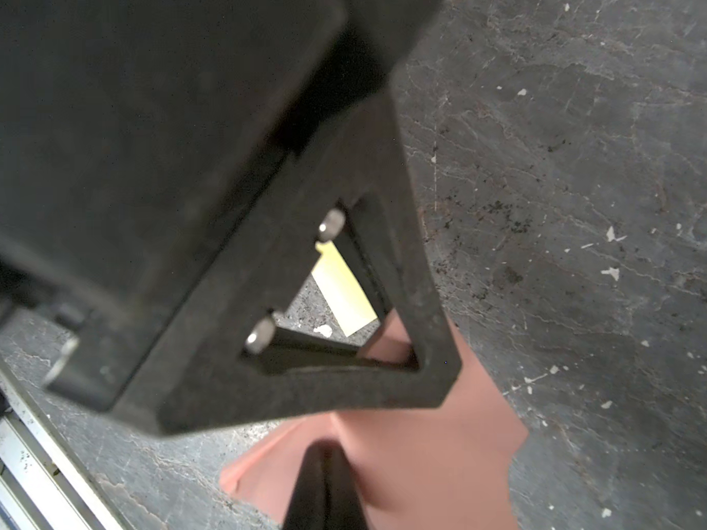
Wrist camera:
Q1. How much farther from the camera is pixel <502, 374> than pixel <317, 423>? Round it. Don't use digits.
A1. Fifteen centimetres.

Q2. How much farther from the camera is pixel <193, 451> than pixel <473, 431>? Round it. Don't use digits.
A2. Thirteen centimetres.

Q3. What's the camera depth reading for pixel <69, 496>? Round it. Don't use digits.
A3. Twenty-four centimetres.

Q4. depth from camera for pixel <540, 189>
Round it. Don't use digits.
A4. Twenty-five centimetres.

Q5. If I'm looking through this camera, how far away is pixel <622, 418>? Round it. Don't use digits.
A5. Twenty-four centimetres.

